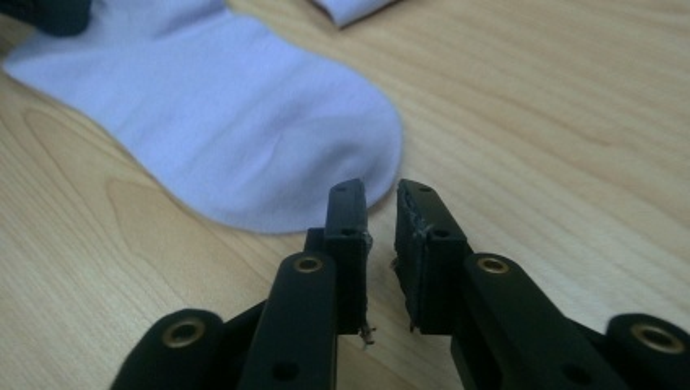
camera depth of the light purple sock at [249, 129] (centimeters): 14.0
